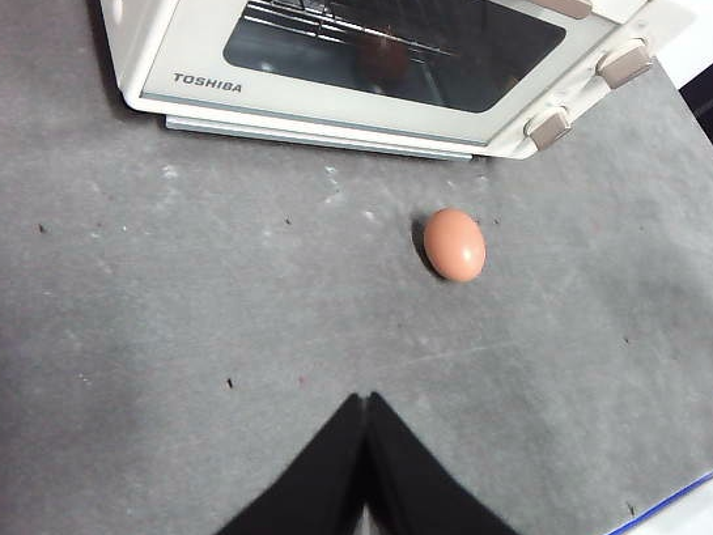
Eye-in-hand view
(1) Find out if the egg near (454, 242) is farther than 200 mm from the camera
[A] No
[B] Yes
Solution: B
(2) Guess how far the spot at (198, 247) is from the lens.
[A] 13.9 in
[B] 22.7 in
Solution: A
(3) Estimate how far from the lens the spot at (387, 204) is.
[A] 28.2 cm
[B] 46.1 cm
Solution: B
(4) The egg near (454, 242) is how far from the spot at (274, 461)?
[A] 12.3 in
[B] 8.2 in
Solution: B
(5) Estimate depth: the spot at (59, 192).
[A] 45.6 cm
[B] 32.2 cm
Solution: B
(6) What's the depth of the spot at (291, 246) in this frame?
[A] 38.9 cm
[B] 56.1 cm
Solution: A
